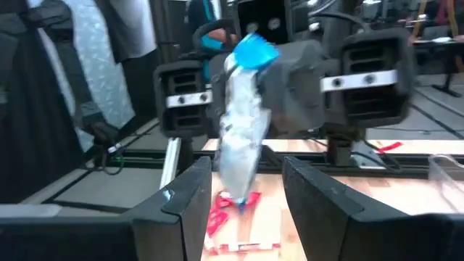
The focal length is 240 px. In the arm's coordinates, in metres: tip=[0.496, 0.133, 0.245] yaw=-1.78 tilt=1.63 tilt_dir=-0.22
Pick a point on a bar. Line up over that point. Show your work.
Bar: pixel (239, 124)
Where the gripper would land: (252, 169)
Gap right in the picture ≈ -0.005 m
Gap up in the picture ≈ 0.004 m
Picture right, in the arm's axes = (cos(yaw), sin(yaw)) = (cos(-1.78), sin(-1.78)) = (-0.208, -0.978)
Picture up, in the arm's axes = (-sin(yaw), cos(yaw)) = (0.978, -0.208)
Move = gap right · picture right + gap up · picture up = -0.005 · (-0.208, -0.978) + 0.004 · (0.978, -0.208) = (0.005, 0.004) m
Target = tip + move = (0.496, 0.133) + (0.005, 0.004) = (0.501, 0.137) m
Length of the move = √(0.005² + 0.004²) = 0.006 m
Already lined up (within 0.02 m)? 0.006 < 0.02, so yes
